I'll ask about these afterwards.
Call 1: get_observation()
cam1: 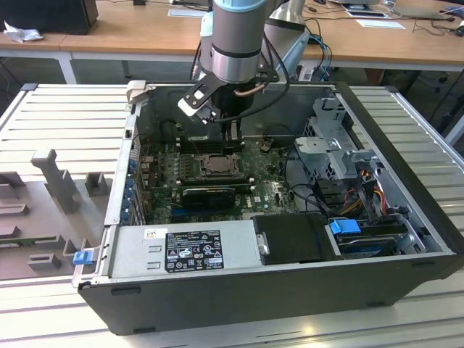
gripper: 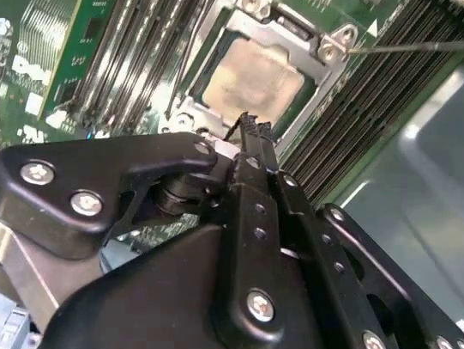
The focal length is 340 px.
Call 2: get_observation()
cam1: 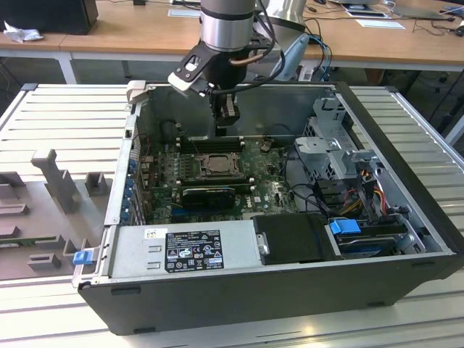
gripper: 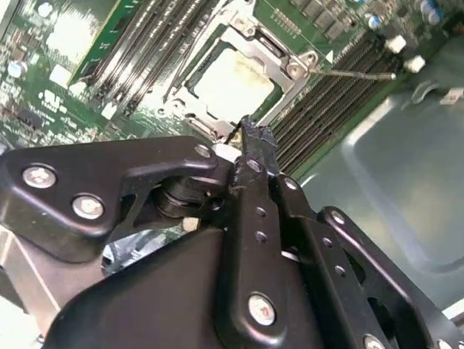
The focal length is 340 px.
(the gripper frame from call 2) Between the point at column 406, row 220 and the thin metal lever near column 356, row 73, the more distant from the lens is the thin metal lever near column 356, row 73.
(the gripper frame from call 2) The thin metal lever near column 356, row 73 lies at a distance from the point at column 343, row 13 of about 41 millimeters.
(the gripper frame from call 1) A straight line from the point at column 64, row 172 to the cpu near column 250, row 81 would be 119 millimeters long.
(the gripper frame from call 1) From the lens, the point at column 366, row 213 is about 200 millimeters away.
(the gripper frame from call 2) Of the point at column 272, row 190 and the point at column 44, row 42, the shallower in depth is the point at column 272, row 190.
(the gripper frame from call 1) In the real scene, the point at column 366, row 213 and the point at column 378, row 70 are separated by 81 millimeters, point to point.
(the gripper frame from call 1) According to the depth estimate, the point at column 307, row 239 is 93 millimeters from the camera.
